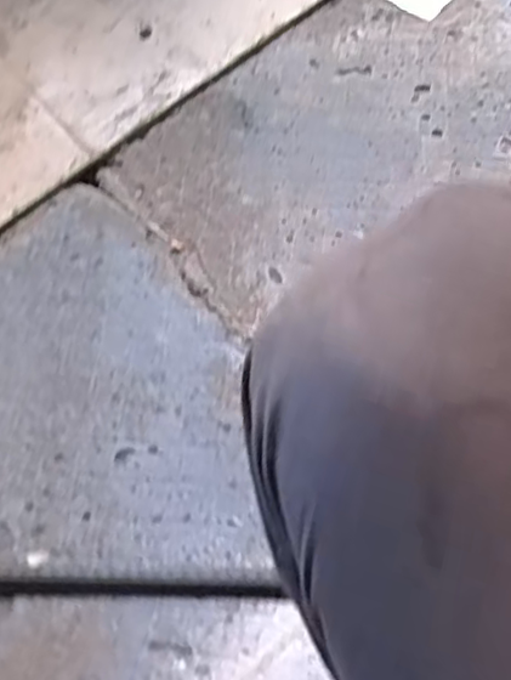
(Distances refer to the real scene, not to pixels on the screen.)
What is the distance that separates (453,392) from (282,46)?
1.974ft

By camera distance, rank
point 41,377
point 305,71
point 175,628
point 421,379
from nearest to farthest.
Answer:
1. point 421,379
2. point 175,628
3. point 41,377
4. point 305,71

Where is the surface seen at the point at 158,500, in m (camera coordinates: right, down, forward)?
(-0.068, 0.109, 0.596)

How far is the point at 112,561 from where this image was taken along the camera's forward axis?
58.5cm

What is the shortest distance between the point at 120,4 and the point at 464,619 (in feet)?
2.300

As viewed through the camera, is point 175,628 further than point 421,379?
Yes

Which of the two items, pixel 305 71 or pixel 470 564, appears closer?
pixel 470 564

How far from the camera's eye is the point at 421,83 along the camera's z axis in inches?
26.91

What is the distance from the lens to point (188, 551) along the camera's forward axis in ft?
1.895

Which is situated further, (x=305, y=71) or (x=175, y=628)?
(x=305, y=71)

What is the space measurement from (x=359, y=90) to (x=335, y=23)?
0.087m

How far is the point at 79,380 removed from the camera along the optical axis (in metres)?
0.631

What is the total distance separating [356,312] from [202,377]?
42.2 cm

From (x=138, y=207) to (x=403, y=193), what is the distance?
23.2cm

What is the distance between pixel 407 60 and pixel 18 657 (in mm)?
566

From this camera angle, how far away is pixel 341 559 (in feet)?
0.708

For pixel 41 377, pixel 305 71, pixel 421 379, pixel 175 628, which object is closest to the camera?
pixel 421 379

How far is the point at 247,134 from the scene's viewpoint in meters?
0.683

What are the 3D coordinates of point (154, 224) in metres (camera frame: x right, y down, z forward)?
(-0.087, -0.102, 0.670)

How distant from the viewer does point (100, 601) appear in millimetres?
580

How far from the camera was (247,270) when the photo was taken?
0.645m

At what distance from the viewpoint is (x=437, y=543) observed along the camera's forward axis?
0.199 m

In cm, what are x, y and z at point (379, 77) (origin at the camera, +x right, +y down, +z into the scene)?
(11.6, -24.7, 68.8)
